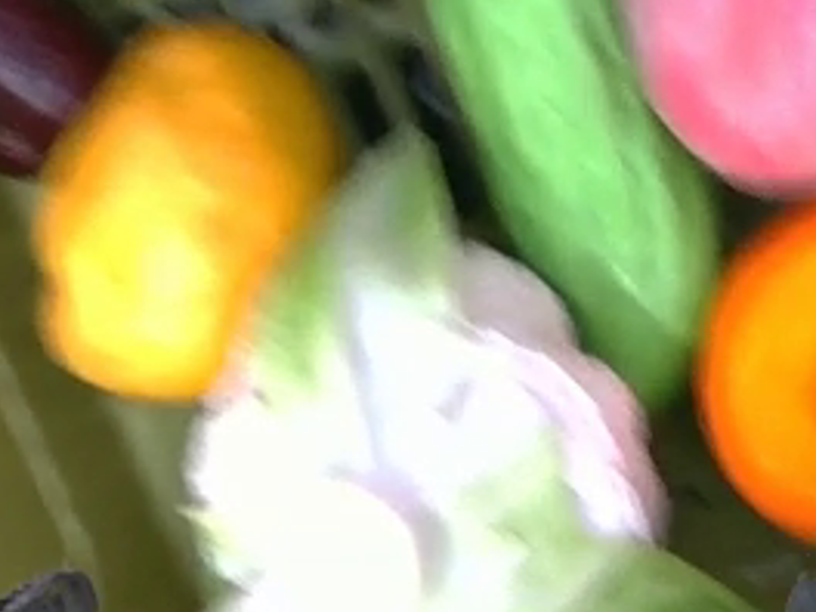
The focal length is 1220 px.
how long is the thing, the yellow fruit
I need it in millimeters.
89
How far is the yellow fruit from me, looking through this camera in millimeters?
266
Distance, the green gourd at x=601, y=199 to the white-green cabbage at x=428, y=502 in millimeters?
76
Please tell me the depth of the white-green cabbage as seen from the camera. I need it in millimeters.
241
